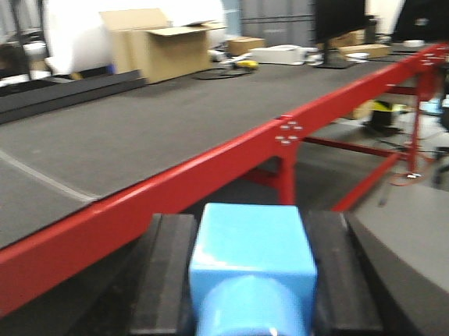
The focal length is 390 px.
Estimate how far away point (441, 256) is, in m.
1.633
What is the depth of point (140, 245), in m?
0.101
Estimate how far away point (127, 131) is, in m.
1.196
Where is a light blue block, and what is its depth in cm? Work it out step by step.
Pixel: (251, 262)
Endpoints: (189, 269), (316, 269)
Apparent span = 316 − 189 = 127 px
Physical span ≈ 3.0 cm
Depth = focal length × physical span / apparent span = 390 × 3.0 / 127 = 9.2 cm
